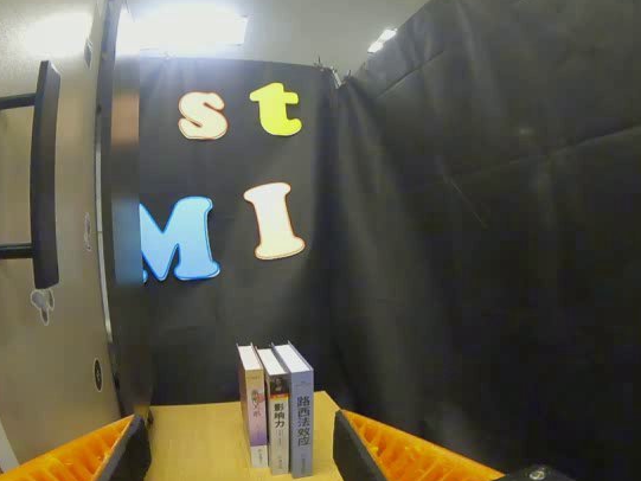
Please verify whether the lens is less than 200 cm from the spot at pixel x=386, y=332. yep
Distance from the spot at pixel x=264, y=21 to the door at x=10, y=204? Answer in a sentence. The real-world distance between the door at x=10, y=204 and the spot at pixel x=264, y=21 is approximately 309.2 cm.
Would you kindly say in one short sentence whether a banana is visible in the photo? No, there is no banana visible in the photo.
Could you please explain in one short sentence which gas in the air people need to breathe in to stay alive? People need to breathe in oxygen to stay alive.
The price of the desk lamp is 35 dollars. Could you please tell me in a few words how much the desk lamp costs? It costs 35 dollars.
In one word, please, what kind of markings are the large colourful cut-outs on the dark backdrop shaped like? Letters
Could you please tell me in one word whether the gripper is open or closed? Open
